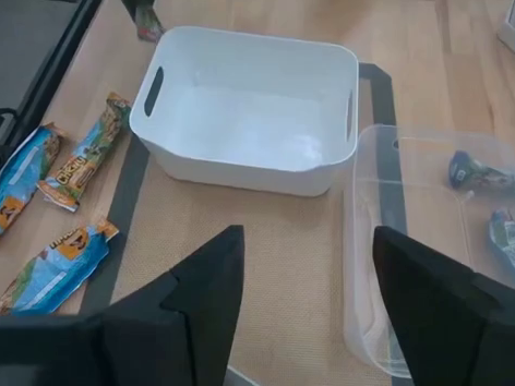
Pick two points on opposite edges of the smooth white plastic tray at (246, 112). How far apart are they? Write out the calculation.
Actual span ~ 15.0 cm
Edges: (236, 186), (255, 35)
Span in pixels = sqrt((255 - 236)**2 + (186 - 35)**2) = 152 px
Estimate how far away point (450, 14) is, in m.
0.509
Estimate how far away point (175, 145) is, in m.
0.378
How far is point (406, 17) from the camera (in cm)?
50.1
